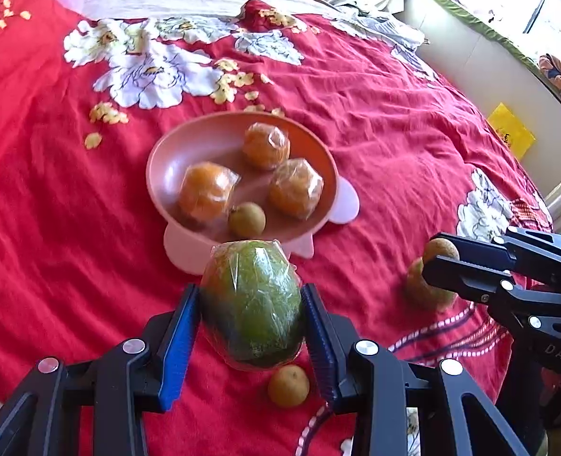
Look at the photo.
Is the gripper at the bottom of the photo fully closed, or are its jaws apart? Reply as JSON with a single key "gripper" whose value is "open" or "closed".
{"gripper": "open"}

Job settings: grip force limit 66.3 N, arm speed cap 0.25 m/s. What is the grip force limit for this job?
66.3 N

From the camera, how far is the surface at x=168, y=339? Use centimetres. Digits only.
7.8

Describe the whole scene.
A black gripper with blue inner pads is at a green fruit wrapped in clear plastic, above a red cloth with a floral pattern. Behind it, a pink bowl holds three wrapped orange fruits and a small brown round fruit. More brown round fruits lie on the cloth, and part of another black gripper or robot arm is visible on the right.

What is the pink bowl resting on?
A red floral cloth

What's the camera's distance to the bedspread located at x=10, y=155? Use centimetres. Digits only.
18.1

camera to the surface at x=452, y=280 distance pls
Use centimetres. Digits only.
13.7

